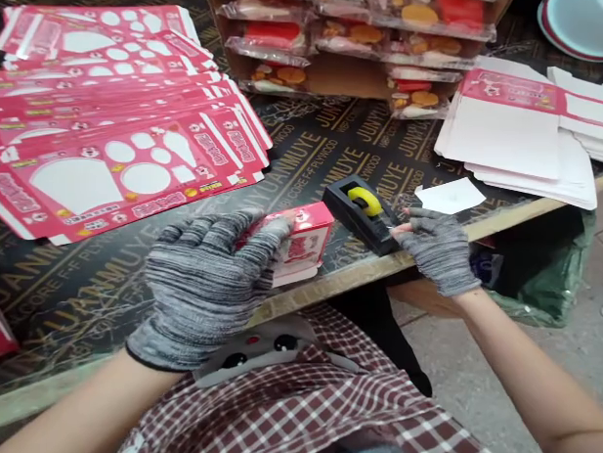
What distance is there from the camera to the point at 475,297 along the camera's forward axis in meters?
0.321

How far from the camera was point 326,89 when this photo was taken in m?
0.577

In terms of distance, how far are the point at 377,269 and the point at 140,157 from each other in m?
0.385

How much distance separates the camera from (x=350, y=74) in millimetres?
585

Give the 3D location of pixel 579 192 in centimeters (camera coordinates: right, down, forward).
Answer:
(49.2, -7.5, 47.5)

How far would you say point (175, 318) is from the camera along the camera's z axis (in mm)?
225

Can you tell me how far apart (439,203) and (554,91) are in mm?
448

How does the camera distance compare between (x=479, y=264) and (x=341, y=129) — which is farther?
(x=479, y=264)

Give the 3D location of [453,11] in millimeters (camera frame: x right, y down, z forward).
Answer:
(223, -423, 388)

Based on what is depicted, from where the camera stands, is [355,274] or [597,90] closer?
[355,274]

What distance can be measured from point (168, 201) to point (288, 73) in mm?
394

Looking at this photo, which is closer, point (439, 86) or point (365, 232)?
point (365, 232)

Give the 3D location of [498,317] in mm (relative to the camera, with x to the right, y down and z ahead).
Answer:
(210, 128, 317)

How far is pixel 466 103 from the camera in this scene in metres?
0.547

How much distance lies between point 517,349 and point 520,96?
2.008 ft

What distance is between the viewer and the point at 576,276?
57.0 cm

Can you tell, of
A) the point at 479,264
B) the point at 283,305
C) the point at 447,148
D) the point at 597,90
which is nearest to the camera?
the point at 283,305

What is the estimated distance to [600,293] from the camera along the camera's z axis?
1.128 metres

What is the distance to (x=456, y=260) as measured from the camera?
0.322 metres

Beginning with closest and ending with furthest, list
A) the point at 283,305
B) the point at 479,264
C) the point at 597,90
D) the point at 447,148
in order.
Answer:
1. the point at 283,305
2. the point at 447,148
3. the point at 597,90
4. the point at 479,264

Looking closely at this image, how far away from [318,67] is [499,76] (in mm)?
391

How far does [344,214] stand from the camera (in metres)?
0.445

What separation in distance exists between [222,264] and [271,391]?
0.866 feet
